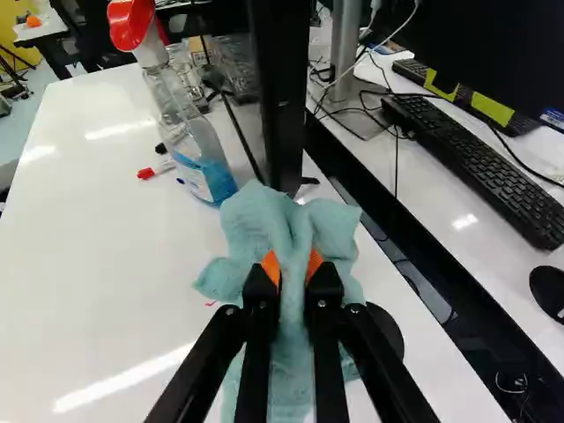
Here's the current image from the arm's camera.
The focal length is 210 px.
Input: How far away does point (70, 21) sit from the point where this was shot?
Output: I'd estimate 32 in.
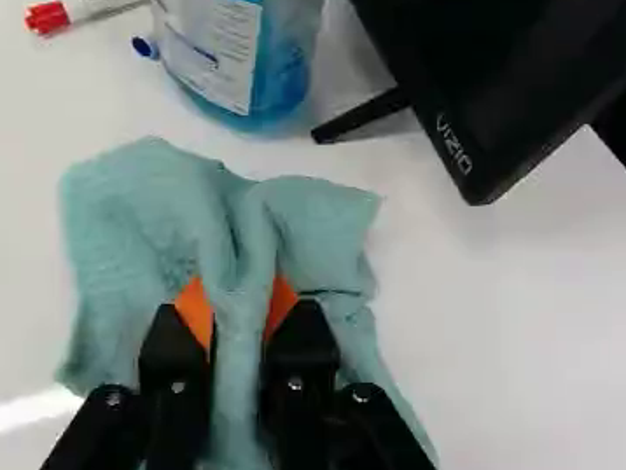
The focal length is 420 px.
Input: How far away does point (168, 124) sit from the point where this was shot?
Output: I'd estimate 10 in.
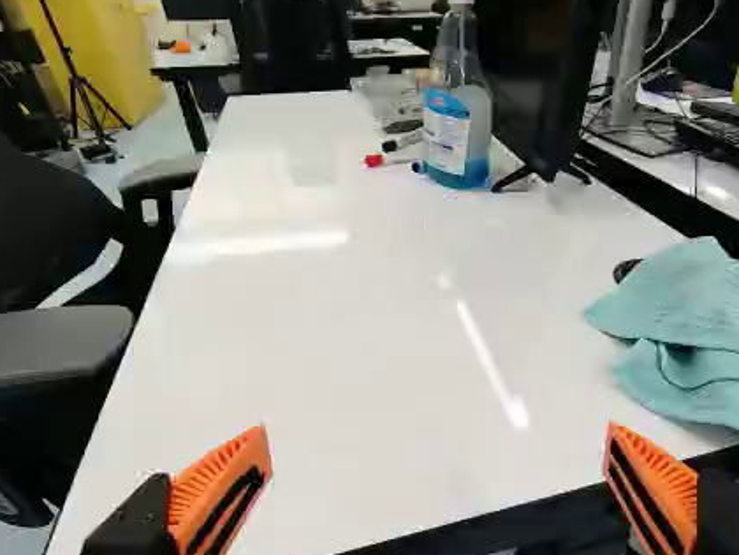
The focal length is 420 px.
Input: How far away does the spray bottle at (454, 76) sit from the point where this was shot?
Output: I'd estimate 23 in.
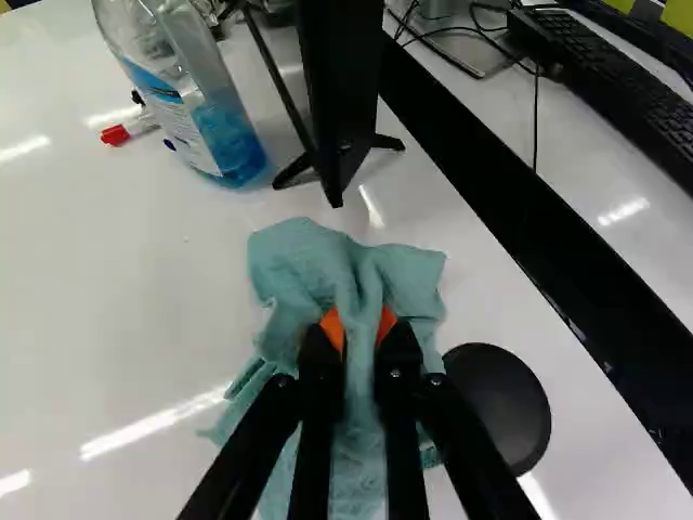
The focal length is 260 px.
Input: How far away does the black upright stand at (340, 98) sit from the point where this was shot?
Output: I'd estimate 6 in.
